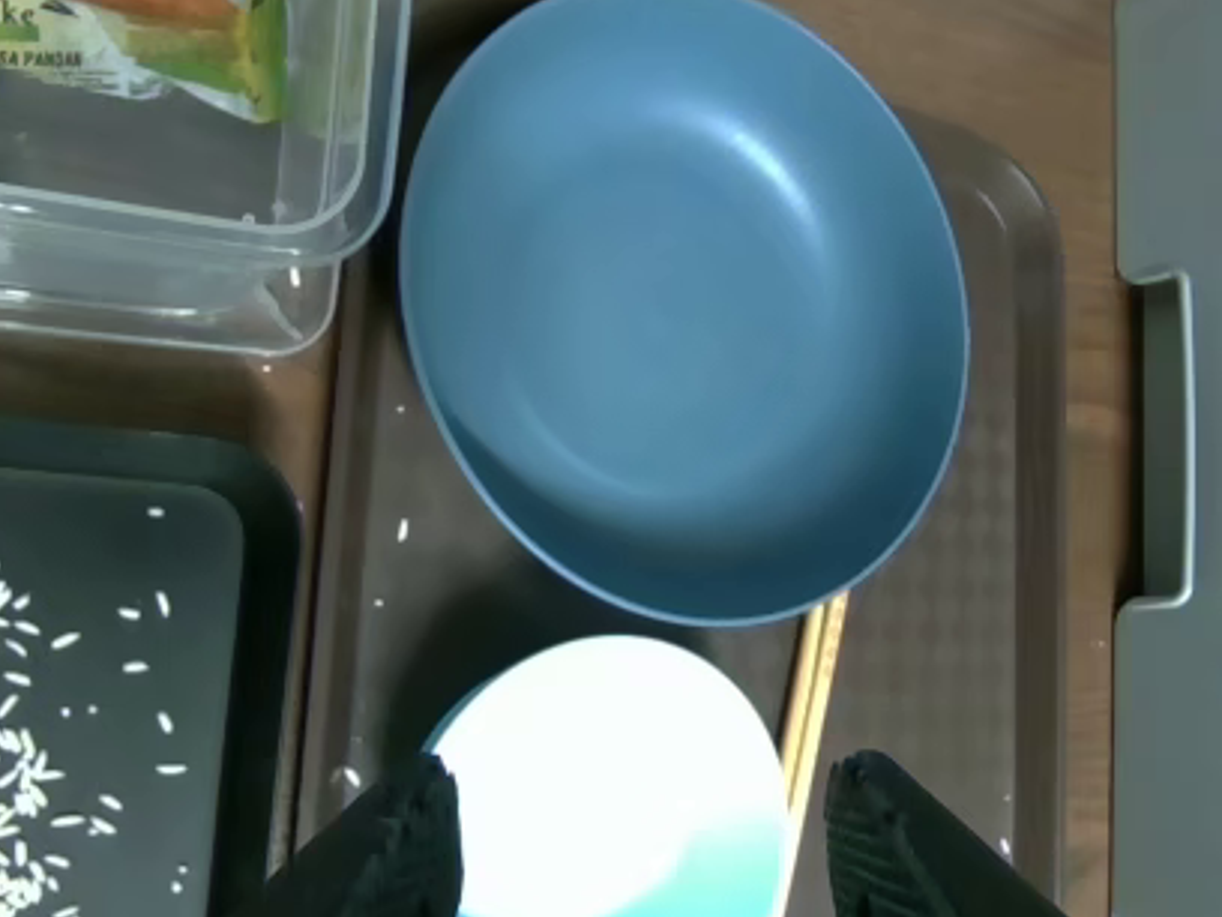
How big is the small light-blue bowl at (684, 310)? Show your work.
True span ≈ 20.3 cm
Edges: (537, 4), (832, 594)
Span in the image = √((832 - 537)² + (594 - 4)²) = 660 px
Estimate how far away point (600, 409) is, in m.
0.328
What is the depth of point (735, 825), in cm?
30.6
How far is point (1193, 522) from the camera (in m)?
0.415
